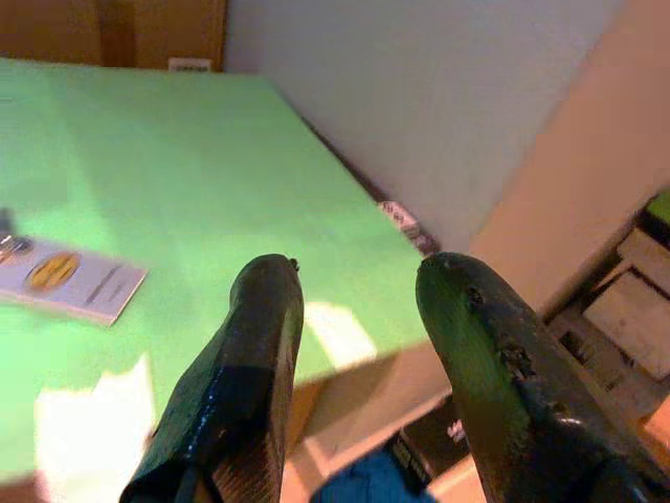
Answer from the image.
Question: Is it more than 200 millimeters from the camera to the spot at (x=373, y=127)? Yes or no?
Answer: yes

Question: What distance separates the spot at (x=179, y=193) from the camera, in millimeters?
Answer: about 348 millimeters

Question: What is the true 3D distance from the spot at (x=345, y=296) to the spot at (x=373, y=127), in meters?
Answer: about 0.212 meters

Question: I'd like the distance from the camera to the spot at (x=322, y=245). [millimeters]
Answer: about 351 millimeters

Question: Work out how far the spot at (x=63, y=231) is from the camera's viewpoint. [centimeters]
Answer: about 28.0 centimeters

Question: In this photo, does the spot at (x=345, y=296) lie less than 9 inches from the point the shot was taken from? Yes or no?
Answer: no

